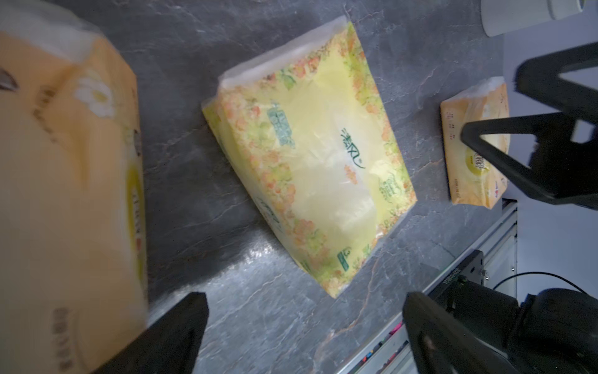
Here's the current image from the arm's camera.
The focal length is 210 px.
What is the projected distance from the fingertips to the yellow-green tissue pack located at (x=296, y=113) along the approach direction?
Still 0.042 meters.
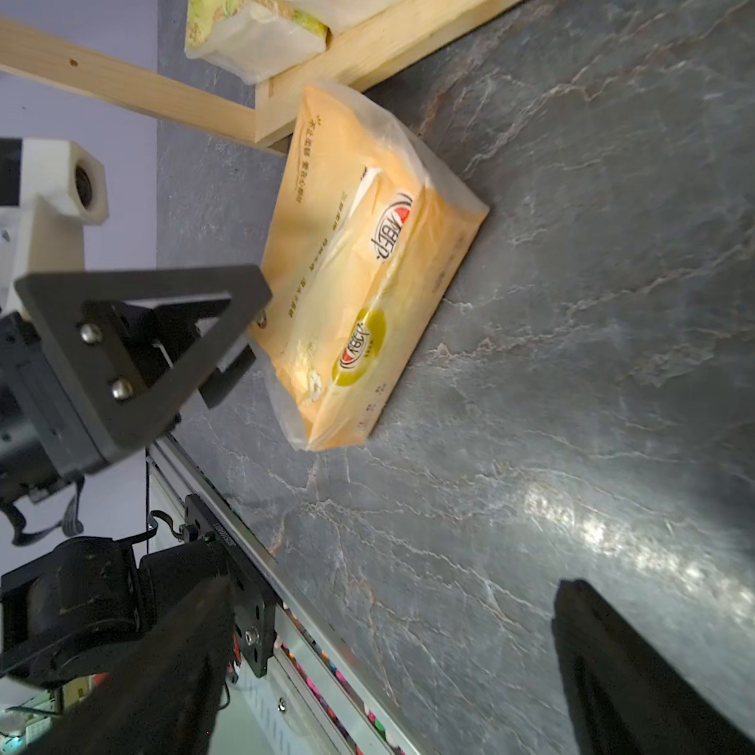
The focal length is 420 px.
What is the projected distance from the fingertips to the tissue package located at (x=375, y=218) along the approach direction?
Still 0.104 meters.
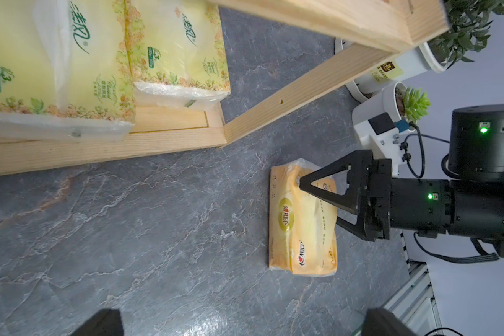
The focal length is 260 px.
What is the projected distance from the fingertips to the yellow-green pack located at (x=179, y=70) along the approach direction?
Still 0.179 meters.
